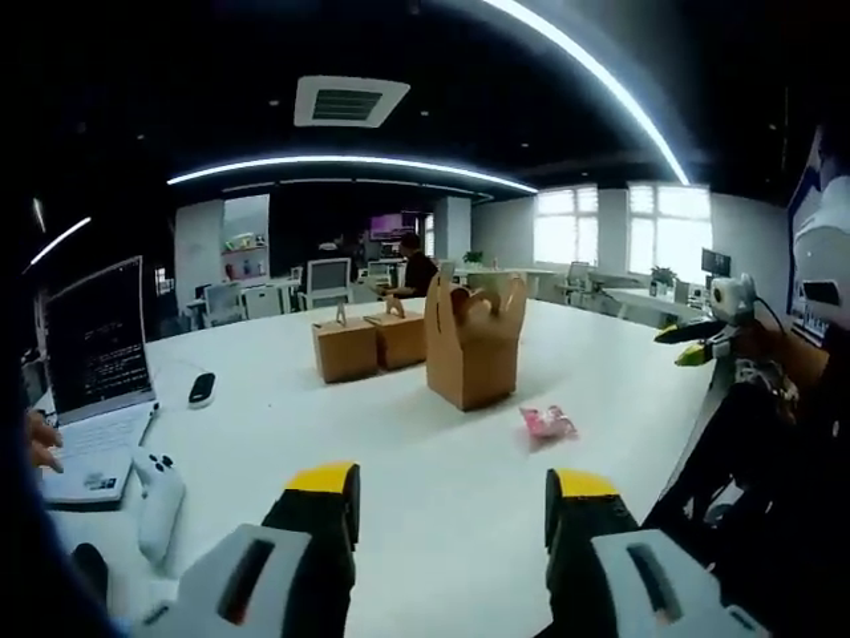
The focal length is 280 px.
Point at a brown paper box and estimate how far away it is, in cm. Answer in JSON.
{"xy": [400, 326], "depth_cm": 47.5}
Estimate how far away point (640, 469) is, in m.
0.218
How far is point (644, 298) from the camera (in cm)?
192.9
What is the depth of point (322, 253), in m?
2.612
